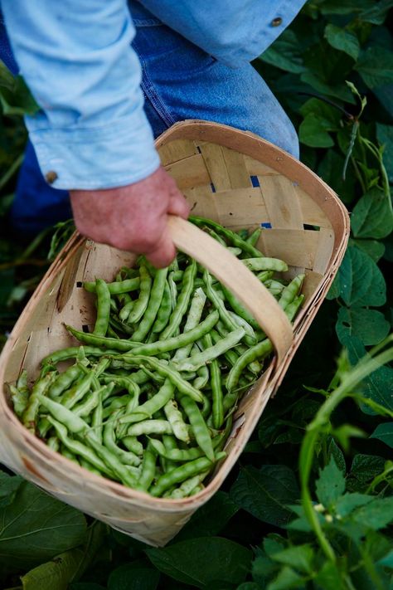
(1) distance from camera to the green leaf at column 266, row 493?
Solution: 108.5 centimetres.
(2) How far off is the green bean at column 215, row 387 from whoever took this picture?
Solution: 107.3 centimetres.
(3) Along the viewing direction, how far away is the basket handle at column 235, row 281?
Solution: 95.1 centimetres.
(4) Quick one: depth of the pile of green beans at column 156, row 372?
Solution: 106.9 centimetres.
